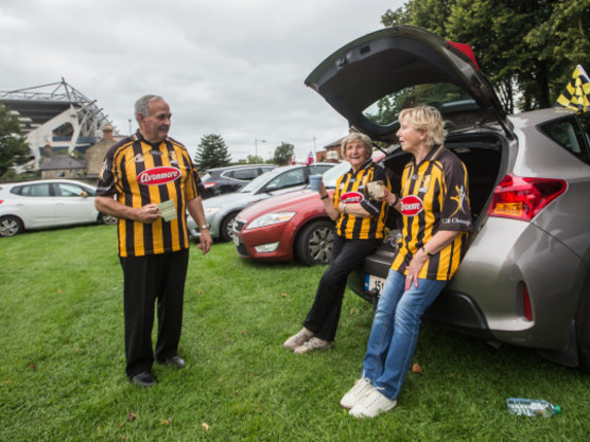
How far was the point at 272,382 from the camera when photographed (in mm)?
2448

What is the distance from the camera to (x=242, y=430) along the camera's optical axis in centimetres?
203

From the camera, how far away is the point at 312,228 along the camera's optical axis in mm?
4991

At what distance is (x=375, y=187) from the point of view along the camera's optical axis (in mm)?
2354

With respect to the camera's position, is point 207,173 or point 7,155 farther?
point 7,155

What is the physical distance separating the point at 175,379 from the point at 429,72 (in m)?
2.63

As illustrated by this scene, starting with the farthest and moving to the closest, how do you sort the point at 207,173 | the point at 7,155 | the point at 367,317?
the point at 7,155, the point at 207,173, the point at 367,317

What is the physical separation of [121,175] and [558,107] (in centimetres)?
299

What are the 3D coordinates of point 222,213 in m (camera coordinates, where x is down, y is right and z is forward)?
(-0.14, -1.37, 7.33)

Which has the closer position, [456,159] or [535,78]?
[456,159]

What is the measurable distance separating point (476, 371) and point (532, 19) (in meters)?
17.0

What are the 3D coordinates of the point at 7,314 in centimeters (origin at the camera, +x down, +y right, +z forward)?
(103, -314, 433)

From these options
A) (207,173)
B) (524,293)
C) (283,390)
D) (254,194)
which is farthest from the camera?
(207,173)

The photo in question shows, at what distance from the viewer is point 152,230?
8.32ft

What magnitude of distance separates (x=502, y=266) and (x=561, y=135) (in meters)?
1.06

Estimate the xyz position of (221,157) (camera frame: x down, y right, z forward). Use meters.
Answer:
(-11.36, -13.08, 68.81)

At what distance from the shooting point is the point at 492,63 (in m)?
15.7

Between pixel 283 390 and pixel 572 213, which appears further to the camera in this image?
pixel 283 390

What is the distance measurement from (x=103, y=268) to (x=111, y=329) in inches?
119

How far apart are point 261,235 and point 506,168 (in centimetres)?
340

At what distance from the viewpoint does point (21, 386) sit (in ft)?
8.86

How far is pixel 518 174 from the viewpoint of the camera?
1.98 metres

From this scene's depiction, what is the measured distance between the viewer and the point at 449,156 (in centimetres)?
208
